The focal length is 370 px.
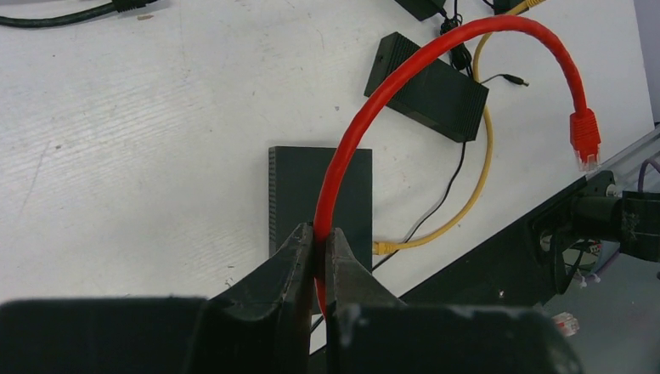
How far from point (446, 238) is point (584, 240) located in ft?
0.85

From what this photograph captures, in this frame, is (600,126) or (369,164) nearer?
(369,164)

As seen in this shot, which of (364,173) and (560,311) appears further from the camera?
(560,311)

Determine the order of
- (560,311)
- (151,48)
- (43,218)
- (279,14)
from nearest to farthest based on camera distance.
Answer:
(43,218), (151,48), (279,14), (560,311)

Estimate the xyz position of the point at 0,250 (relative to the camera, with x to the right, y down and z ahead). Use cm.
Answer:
(-24.3, 4.7, 26.9)

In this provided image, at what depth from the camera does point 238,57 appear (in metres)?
0.33

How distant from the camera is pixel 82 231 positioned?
0.951 ft

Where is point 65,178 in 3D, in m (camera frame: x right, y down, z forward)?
(-0.205, -0.006, 0.284)

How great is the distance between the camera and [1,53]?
0.27 meters

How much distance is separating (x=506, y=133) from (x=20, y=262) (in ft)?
1.71

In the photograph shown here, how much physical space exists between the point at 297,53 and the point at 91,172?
0.21 meters

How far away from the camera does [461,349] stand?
3.0 centimetres

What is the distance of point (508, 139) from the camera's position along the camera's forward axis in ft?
1.57

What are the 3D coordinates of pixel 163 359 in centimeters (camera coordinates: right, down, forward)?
(-1.4, 1.4, 3.0)

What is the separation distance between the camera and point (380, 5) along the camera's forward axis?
392 millimetres

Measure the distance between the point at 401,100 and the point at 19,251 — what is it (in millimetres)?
350

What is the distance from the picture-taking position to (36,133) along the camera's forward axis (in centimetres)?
27.5

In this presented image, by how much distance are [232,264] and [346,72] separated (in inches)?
8.70

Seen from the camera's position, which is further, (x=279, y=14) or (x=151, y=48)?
(x=279, y=14)

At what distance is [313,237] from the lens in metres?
0.13

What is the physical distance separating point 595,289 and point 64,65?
737 mm

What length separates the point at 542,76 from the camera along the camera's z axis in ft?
1.64

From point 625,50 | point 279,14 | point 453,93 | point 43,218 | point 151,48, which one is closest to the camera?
point 43,218
